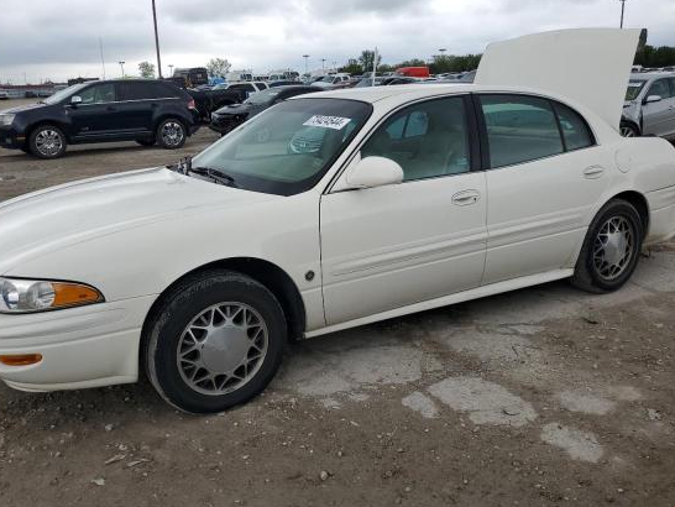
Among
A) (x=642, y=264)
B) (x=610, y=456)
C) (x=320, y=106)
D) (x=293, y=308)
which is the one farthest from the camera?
(x=642, y=264)

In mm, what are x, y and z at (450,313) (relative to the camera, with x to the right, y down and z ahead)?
(755, 400, 4351)

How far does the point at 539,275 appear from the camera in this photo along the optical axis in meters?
4.28

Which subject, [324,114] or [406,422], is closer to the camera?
[406,422]

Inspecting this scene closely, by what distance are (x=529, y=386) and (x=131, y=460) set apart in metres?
1.98

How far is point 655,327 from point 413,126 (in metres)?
1.99

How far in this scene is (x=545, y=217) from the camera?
4.08 m

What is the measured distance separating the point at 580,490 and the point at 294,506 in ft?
3.65

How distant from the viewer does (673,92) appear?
12093 mm

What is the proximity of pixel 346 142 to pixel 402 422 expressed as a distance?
1463 mm

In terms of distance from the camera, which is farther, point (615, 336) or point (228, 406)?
point (615, 336)

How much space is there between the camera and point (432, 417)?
10.1ft

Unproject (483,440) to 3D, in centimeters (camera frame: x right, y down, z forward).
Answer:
(65, 83, 289)

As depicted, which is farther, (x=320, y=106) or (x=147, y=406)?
(x=320, y=106)

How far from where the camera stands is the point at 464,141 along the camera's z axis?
3.84 meters

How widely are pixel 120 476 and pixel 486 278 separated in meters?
2.35

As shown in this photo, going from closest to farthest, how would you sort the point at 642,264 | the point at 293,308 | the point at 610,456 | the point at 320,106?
the point at 610,456, the point at 293,308, the point at 320,106, the point at 642,264

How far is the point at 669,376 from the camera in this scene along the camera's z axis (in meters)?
3.46

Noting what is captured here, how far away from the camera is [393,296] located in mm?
3585

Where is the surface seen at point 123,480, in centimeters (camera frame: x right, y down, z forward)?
(-89, 94, 267)

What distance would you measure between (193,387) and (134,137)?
12.5 metres

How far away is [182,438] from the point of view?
2.95m

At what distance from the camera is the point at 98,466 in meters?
2.76
